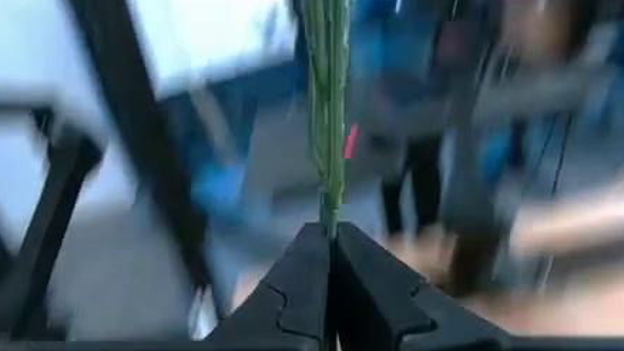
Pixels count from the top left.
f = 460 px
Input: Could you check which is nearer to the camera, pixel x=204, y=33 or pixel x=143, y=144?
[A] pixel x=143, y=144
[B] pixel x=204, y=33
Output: A
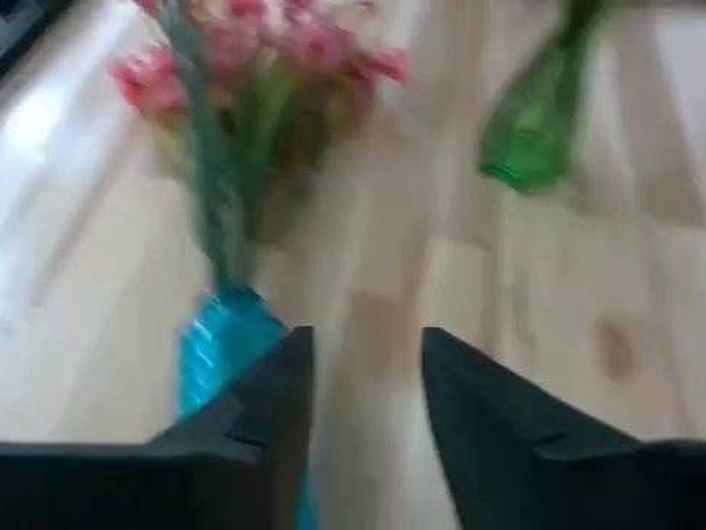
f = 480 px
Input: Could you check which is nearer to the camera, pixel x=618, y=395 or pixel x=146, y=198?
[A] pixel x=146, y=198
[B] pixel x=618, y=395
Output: B
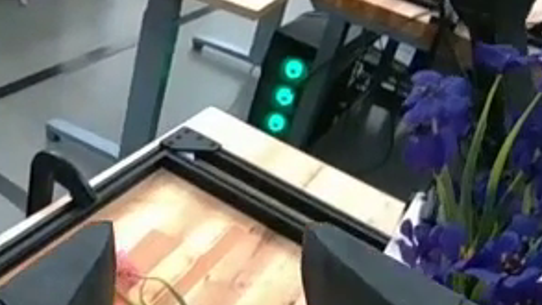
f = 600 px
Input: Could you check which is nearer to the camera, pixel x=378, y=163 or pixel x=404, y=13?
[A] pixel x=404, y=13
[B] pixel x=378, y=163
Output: A
